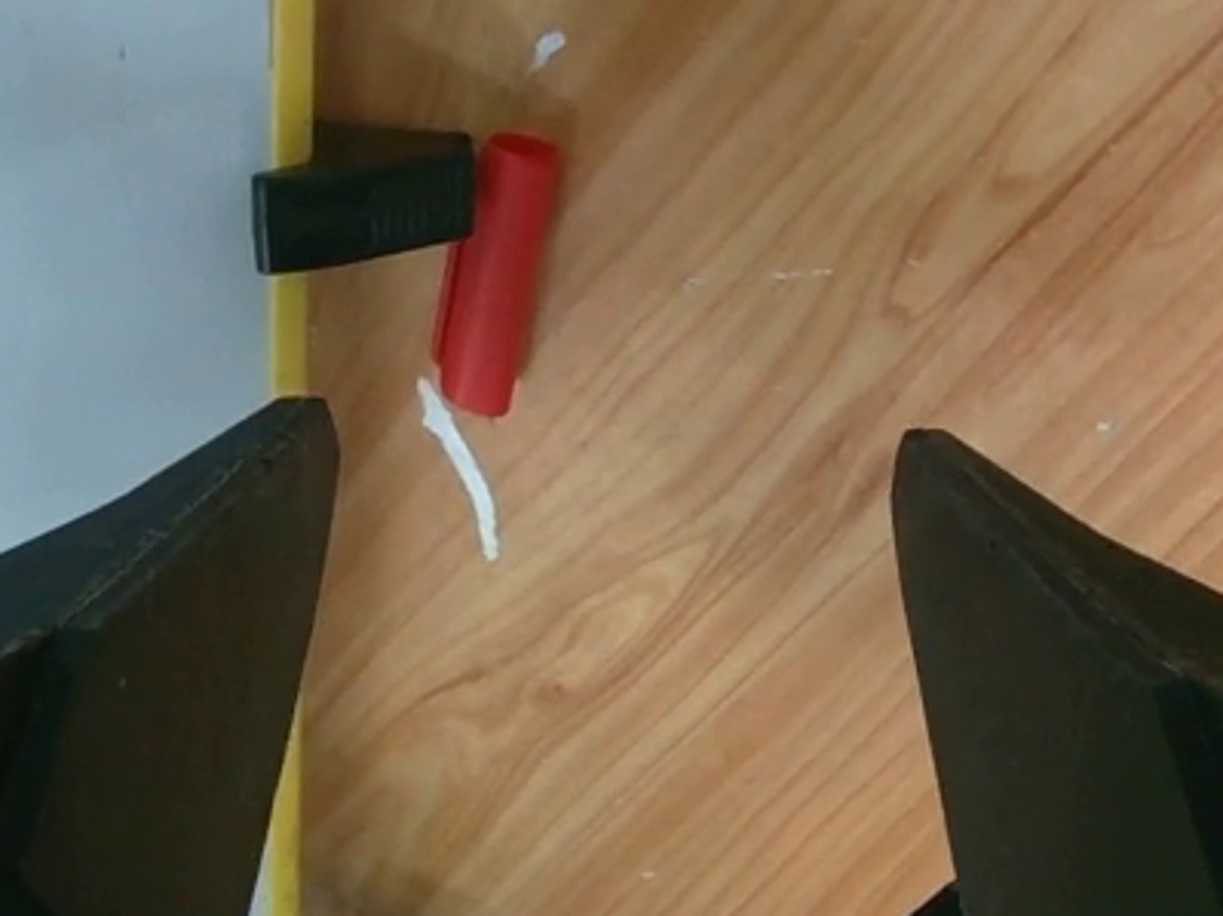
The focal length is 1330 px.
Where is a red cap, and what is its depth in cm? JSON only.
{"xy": [488, 301], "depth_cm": 19.8}
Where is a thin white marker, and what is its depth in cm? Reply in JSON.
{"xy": [433, 405], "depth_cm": 21.5}
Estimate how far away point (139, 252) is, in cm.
16.5
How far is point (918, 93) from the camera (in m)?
0.182
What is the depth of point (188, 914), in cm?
10.2
